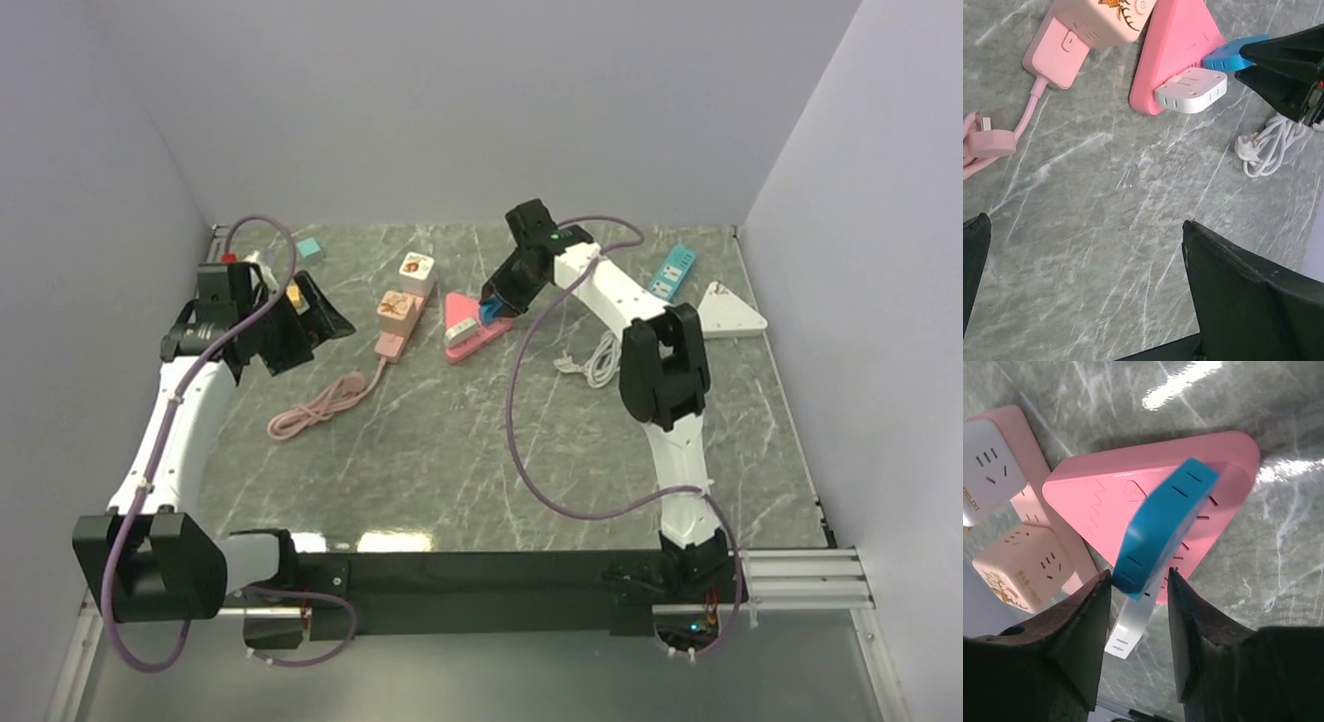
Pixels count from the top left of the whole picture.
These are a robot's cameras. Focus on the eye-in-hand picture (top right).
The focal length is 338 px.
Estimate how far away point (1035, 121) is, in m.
0.325
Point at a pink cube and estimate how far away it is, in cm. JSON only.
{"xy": [1104, 8], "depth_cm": 24.3}
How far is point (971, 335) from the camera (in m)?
0.339
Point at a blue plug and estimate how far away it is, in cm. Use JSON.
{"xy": [1229, 57], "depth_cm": 35.5}
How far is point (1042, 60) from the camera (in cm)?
28.6
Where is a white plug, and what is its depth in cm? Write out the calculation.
Location: (1193, 89)
Opposite edges: (1163, 107), (1223, 73)
Size in the image = √((1223 - 1163)² + (107 - 73)²) = 69 px
Actual size ≈ 7.0 cm
Distance from the camera = focal length × actual size / size in the image = 338 × 7.0 / 69 = 34.3 cm
